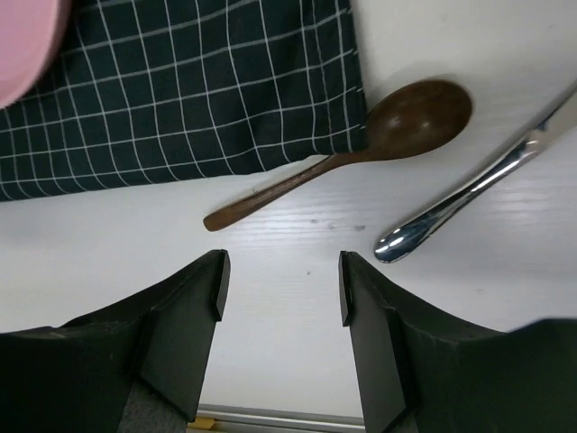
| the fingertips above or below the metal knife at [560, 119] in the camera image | below |
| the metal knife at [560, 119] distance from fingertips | 13.6 centimeters |
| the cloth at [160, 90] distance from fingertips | 10.9 centimeters |
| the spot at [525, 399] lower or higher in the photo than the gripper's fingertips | lower |
